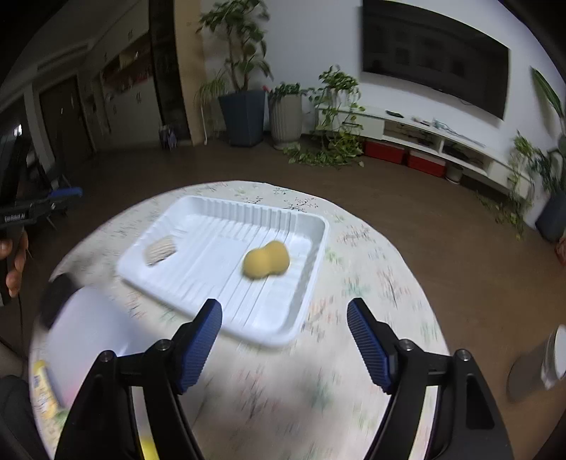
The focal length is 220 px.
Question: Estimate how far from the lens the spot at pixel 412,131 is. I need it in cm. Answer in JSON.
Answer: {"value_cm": 139.6}

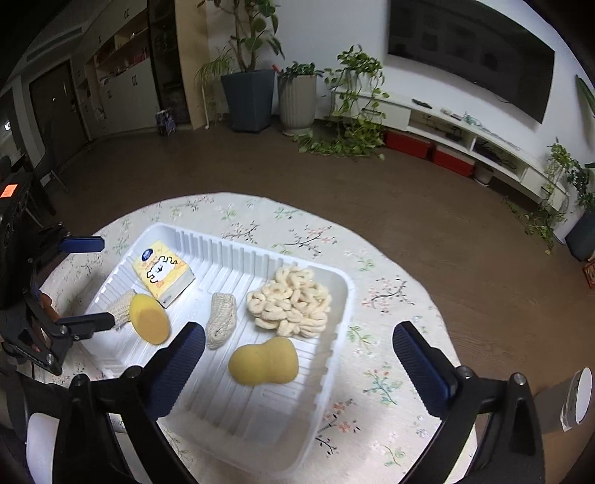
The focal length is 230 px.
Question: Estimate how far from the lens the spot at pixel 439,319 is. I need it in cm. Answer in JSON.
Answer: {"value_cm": 20.6}

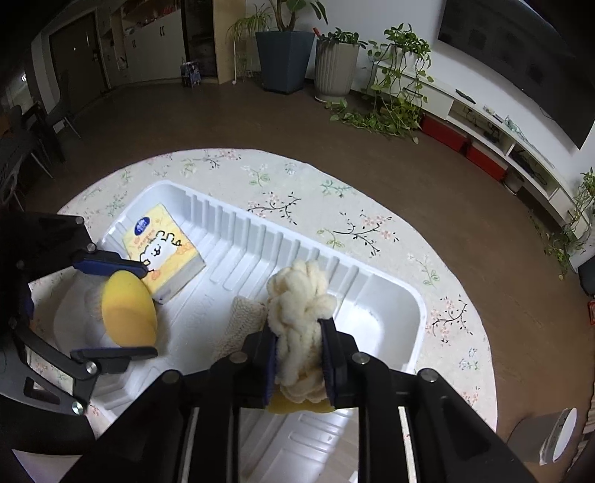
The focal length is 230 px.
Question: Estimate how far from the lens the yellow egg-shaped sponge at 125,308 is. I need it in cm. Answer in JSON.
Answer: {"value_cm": 11.1}

